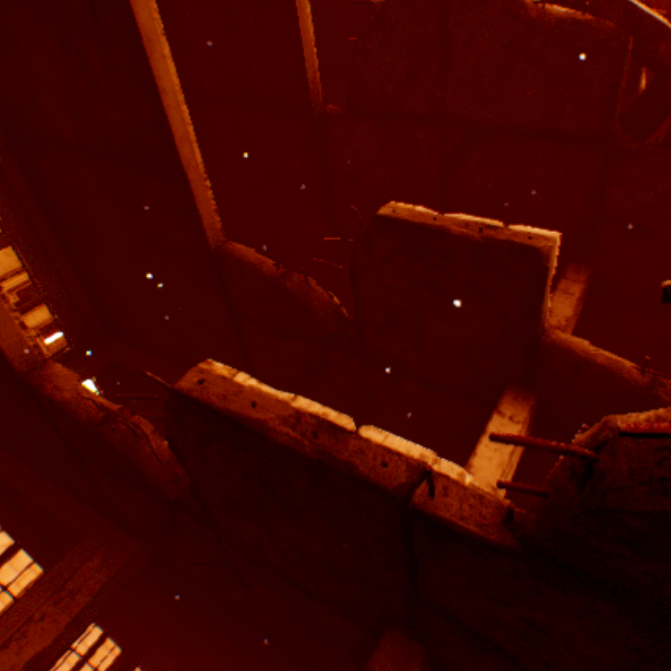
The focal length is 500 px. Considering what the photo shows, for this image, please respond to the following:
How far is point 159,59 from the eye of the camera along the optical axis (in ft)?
20.9

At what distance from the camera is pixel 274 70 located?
8.88 metres

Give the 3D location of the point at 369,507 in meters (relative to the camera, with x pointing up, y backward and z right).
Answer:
(-1.11, -3.39, 0.24)

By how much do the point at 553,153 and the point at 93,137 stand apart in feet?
23.0

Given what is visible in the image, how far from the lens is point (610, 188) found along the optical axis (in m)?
6.74

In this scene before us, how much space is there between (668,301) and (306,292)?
6780 millimetres

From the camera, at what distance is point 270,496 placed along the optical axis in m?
4.28

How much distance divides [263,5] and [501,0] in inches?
162

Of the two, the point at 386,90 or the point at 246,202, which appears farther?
the point at 246,202

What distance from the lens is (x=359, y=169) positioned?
29.8 ft

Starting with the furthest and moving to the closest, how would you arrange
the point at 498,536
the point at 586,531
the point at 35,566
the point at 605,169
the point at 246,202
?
the point at 35,566, the point at 246,202, the point at 605,169, the point at 498,536, the point at 586,531

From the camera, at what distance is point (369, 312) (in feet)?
22.5

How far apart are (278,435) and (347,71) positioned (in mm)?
10306

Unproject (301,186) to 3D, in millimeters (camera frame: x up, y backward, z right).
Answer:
(3083, -10253, -651)

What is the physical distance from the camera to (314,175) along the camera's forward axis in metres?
9.87

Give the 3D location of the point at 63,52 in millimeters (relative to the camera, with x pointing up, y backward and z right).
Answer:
(3944, -7138, -3719)

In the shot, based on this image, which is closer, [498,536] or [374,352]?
[498,536]

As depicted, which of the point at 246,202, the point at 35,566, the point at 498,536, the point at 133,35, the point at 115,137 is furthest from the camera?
the point at 35,566

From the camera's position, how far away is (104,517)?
29.2ft

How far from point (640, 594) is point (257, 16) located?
31.0 feet

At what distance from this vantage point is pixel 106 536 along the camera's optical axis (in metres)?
8.63

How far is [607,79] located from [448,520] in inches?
240
